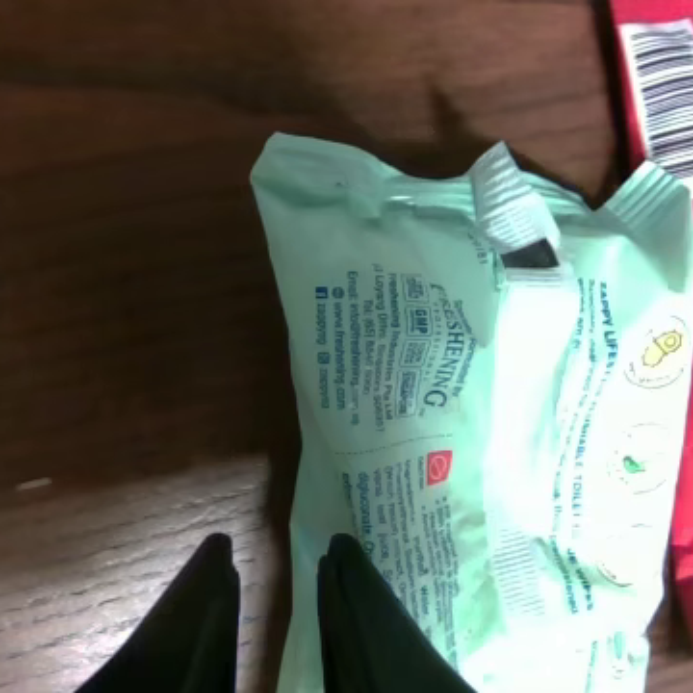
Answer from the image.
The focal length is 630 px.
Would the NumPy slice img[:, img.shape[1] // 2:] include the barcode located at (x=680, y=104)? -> yes
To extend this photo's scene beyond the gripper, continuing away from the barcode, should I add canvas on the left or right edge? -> left
